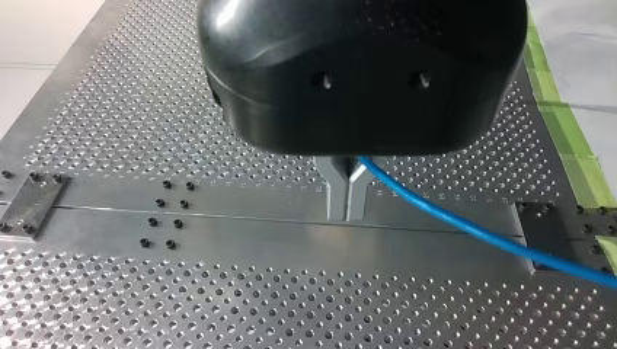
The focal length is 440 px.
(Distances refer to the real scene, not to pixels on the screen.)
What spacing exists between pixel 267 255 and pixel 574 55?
677 mm

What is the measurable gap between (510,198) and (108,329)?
49.4cm

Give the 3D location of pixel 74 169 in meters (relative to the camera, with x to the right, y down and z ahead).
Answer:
(-0.317, -0.025, 0.590)

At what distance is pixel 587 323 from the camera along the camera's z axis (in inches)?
18.32

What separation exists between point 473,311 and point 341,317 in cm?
14.1

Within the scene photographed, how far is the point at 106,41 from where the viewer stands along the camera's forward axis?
791mm

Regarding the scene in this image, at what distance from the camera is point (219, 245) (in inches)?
20.39

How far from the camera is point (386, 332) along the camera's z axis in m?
0.454

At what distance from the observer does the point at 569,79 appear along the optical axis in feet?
2.460

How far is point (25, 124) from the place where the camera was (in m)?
0.647

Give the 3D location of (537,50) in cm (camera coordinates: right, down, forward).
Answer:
(40.4, -24.9, 80.0)

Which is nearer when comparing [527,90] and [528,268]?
[528,268]

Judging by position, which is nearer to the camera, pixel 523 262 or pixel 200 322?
pixel 200 322

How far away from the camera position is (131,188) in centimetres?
57.1

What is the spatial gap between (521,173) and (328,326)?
1.128ft

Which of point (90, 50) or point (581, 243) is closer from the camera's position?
point (581, 243)

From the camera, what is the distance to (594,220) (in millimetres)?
552
